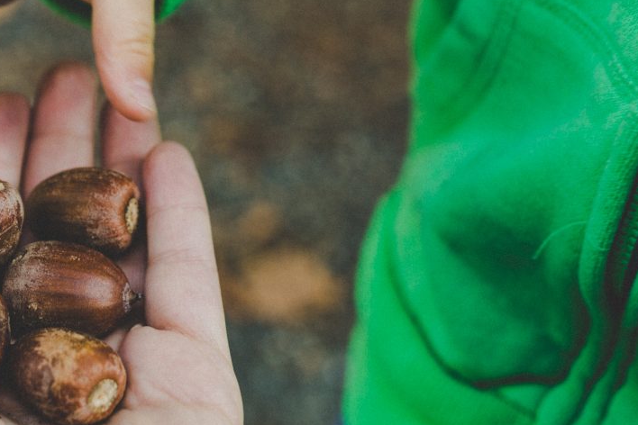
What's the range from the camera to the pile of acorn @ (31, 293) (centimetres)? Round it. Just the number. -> 27
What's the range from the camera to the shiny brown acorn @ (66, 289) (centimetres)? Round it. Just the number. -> 26
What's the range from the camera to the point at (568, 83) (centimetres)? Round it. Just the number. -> 24
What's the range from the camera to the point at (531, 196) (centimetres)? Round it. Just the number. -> 24
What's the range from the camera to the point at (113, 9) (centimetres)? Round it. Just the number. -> 24
